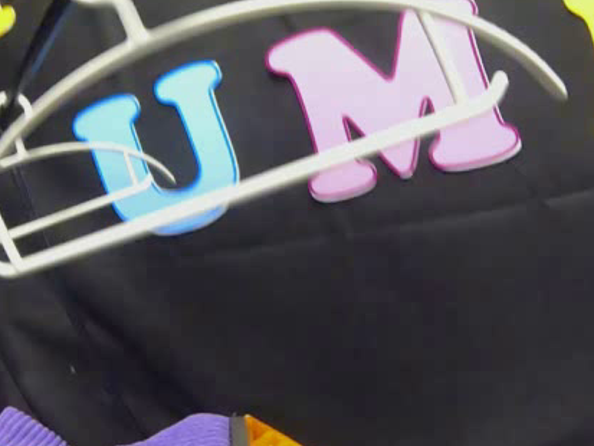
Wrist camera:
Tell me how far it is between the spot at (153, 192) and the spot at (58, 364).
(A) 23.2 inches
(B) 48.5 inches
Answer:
A
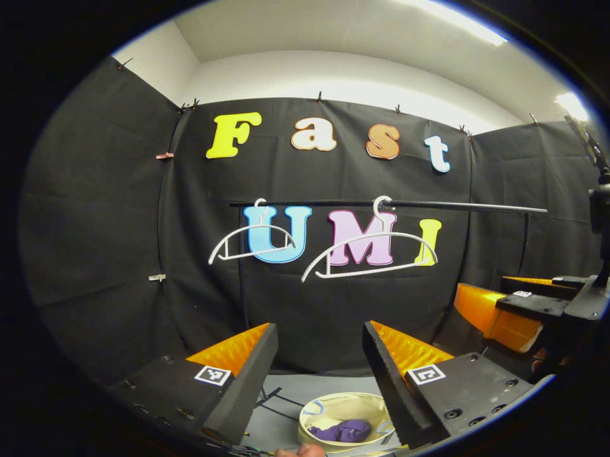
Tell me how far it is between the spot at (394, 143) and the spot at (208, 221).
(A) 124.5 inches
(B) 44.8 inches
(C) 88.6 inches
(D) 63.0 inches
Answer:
B
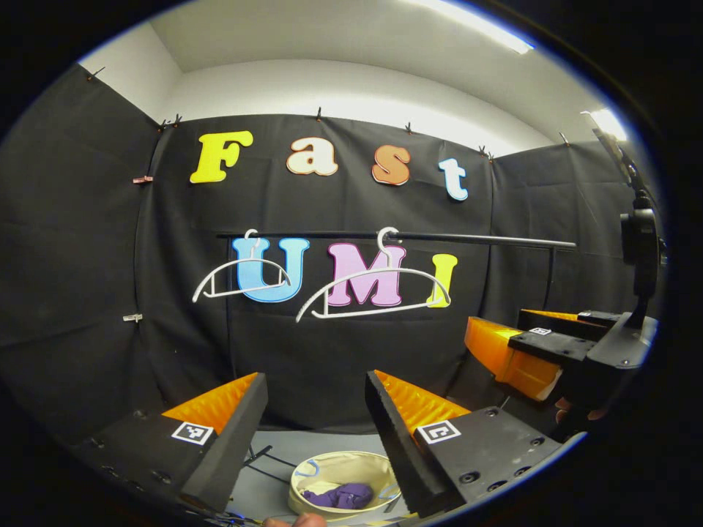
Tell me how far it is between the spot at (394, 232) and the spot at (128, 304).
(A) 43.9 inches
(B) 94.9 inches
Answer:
A
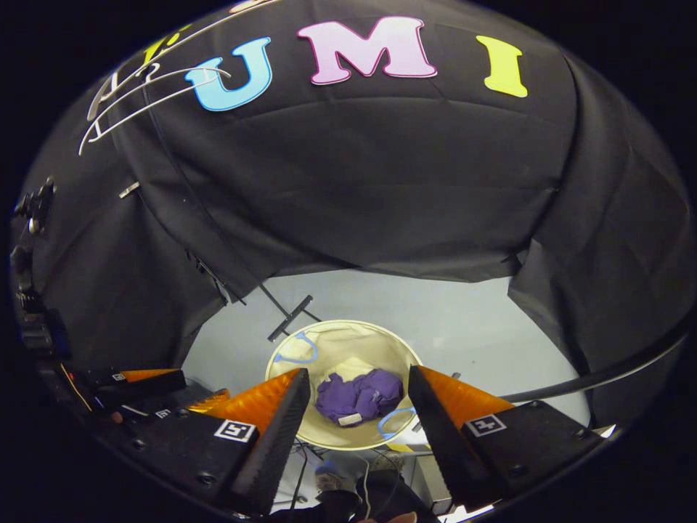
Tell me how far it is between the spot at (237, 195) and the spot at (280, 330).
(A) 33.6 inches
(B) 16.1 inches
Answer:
A
